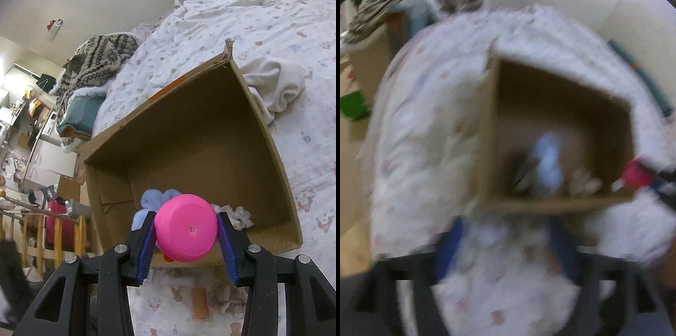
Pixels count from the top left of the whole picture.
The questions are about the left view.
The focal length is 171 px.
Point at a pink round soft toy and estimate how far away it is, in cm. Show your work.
Position in the image: (186, 230)
Endpoints: (156, 232), (218, 224)
Size in pixels = sqrt((218 - 156)^2 + (232 - 224)^2) = 63 px
Real size: about 4.0 cm
Distance = focal length * real size / size in pixels = 171 * 4.0 / 63 = 10.9 cm
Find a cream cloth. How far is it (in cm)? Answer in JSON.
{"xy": [278, 86], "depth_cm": 19.6}
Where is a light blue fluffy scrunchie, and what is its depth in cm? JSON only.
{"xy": [152, 200], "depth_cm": 24.6}
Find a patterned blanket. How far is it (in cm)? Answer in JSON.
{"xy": [97, 56], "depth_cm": 62.9}
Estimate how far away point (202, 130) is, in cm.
26.2
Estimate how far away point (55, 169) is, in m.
2.011
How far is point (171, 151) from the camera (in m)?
0.292
